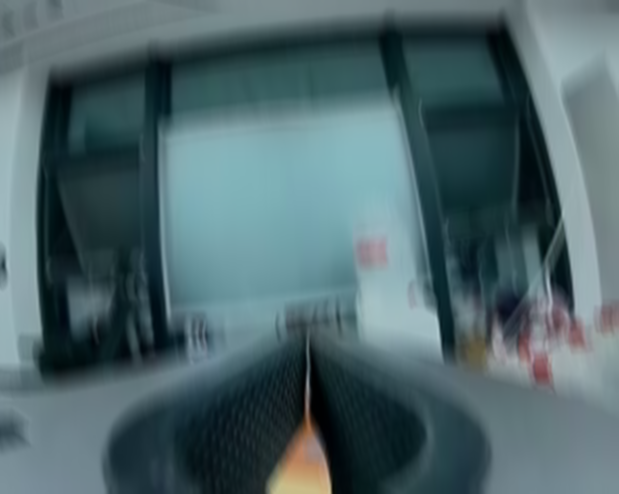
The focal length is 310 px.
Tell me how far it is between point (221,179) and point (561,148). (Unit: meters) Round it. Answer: Approx. 2.2 m.
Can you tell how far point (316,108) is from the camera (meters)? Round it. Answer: Approx. 1.9 m.
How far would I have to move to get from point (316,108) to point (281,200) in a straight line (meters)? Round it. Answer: Approx. 0.6 m.
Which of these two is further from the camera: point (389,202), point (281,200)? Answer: Point (281,200).
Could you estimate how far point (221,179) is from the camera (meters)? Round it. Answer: Approx. 1.9 m.
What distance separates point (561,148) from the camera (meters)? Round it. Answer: Approx. 1.6 m.
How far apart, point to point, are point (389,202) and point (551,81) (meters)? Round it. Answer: Approx. 1.5 m.
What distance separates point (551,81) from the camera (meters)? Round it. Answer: Approx. 1.5 m.
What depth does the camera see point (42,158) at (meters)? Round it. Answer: Approx. 1.8 m.
